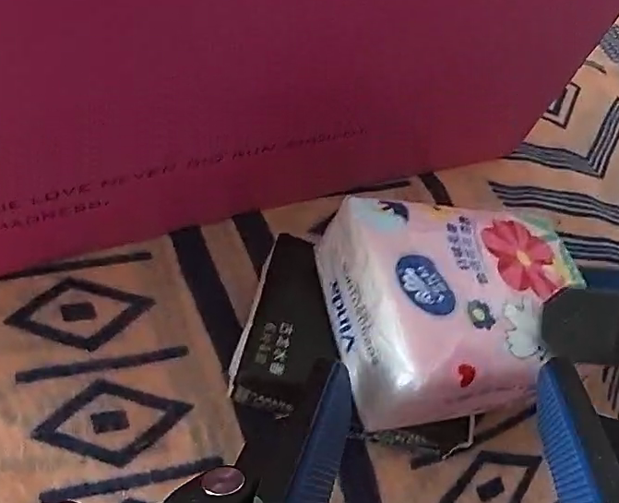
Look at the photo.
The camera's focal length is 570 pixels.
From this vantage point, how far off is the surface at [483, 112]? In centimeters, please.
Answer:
It's 19.6 centimeters away.
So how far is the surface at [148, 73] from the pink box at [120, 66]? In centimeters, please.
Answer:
Straight line: 0.7 centimeters.
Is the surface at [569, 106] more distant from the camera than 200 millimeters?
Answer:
yes
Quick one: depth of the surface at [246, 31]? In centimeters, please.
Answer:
Its depth is about 12.0 centimeters.
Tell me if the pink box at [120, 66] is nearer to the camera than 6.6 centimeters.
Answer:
no
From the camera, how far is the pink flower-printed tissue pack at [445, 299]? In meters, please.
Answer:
0.130 meters from the camera.
